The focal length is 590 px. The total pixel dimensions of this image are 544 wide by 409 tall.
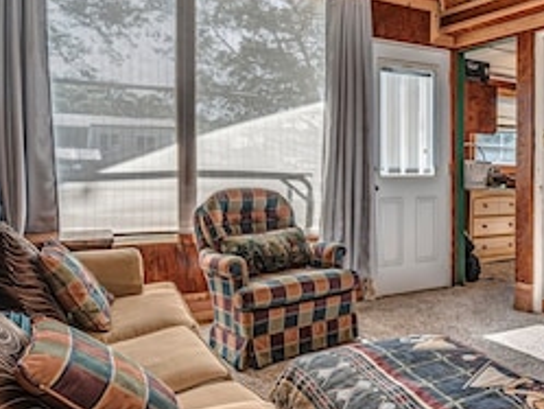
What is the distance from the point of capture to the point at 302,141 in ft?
14.7

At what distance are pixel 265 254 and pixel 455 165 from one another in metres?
2.14

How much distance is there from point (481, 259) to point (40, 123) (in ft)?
12.9

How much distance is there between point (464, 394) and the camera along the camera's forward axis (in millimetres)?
1611

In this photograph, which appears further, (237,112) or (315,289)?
(237,112)

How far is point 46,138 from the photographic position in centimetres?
368

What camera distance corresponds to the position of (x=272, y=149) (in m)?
4.40

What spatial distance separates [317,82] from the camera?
4469mm

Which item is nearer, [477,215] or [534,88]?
[534,88]

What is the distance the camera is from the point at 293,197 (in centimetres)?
452

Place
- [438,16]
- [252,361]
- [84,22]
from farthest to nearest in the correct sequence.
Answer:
[438,16], [84,22], [252,361]

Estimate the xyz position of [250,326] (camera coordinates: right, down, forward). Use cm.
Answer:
(-7, 61, 319)

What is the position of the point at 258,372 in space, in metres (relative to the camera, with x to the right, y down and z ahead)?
(-0.02, 0.84, 3.18)

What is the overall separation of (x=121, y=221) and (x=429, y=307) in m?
2.17

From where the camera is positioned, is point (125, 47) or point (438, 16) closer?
point (125, 47)

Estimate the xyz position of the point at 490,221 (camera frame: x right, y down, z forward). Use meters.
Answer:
(2.12, 0.18, 5.44)

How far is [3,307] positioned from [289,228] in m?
1.88

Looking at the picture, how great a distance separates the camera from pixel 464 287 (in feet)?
15.9

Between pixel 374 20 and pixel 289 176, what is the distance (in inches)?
55.6

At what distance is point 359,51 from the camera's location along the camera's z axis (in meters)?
4.34

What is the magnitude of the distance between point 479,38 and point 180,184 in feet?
8.34

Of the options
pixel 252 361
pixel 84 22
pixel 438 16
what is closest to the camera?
pixel 252 361

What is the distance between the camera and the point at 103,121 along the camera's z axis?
4.00 metres
